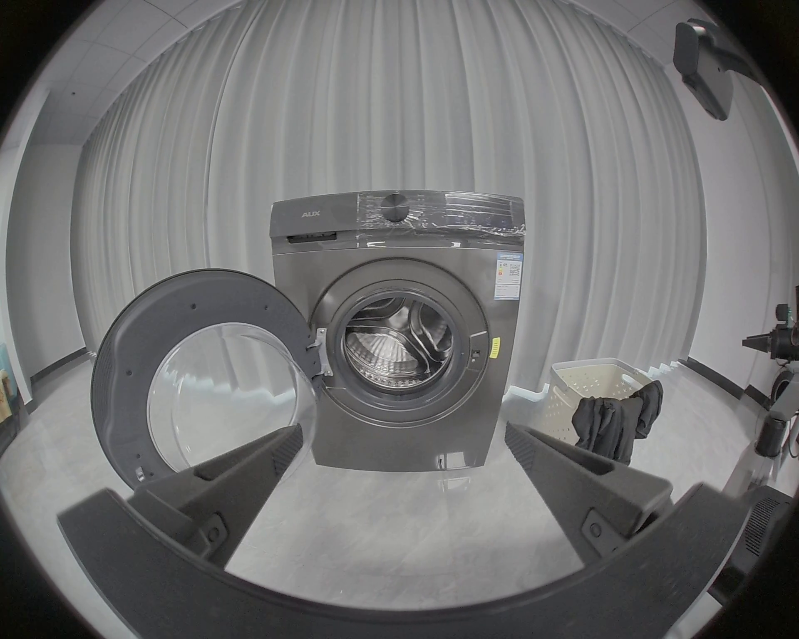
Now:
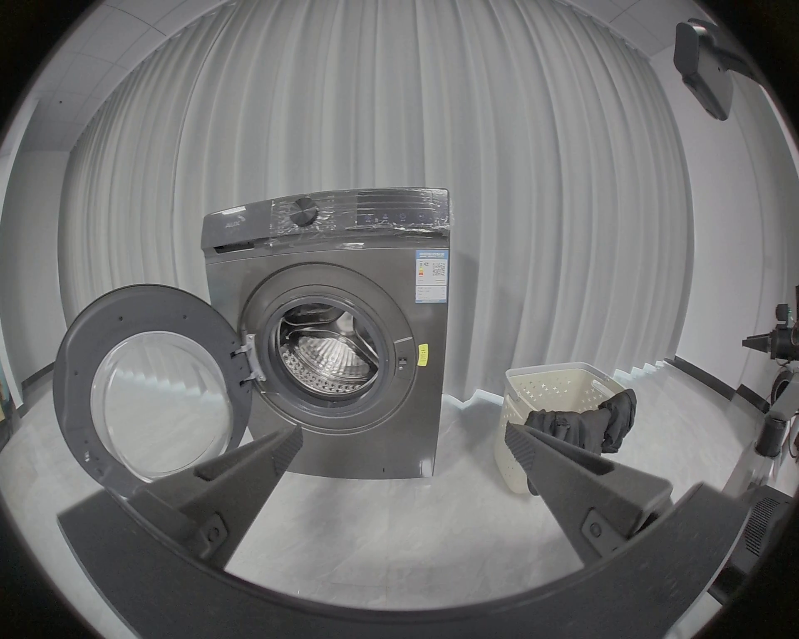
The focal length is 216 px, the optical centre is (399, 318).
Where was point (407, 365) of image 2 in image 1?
[479, 357]
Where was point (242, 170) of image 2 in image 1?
[287, 163]
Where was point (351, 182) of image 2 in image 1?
[398, 182]
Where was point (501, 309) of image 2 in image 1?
[537, 308]
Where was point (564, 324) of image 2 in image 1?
[593, 323]
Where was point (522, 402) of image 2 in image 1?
[572, 391]
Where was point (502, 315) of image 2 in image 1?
[538, 314]
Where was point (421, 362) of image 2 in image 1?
[492, 354]
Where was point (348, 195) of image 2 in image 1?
[437, 196]
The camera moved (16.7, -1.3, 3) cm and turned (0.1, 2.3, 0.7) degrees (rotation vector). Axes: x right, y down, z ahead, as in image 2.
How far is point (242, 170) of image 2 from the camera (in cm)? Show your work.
Match in image 1: (287, 163)
Lens distortion: too large to triangulate
Estimated depth ≈ 69.6 cm
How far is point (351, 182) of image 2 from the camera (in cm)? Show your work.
Match in image 1: (398, 182)
Lens distortion: too large to triangulate
Estimated depth ≈ 84.8 cm
